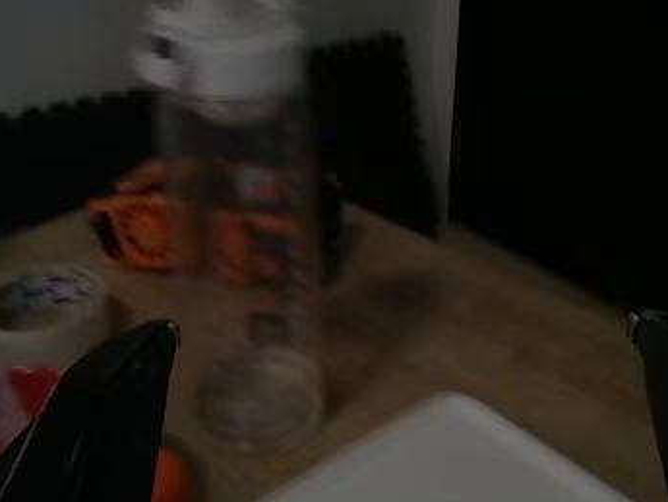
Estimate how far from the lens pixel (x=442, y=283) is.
around 23.6 inches
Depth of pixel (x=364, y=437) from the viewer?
around 17.7 inches
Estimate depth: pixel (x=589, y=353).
around 20.1 inches
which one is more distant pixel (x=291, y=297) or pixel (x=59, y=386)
pixel (x=291, y=297)
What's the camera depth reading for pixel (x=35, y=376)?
around 16.3 inches
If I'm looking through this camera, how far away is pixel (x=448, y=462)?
around 16.8 inches
